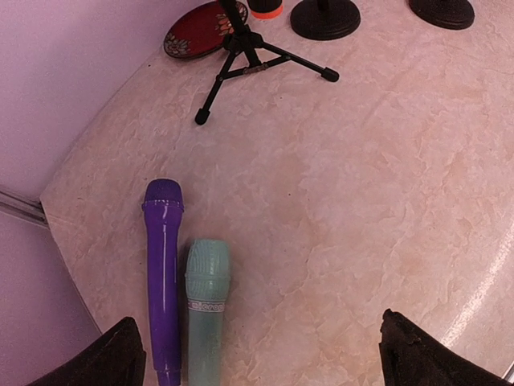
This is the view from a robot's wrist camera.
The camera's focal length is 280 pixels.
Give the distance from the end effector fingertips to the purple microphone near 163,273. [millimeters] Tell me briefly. Roughly 210 millimetres.
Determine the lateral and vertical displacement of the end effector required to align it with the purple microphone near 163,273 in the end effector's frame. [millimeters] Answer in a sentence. Move the gripper 98 millimetres to the left and 110 millimetres down.
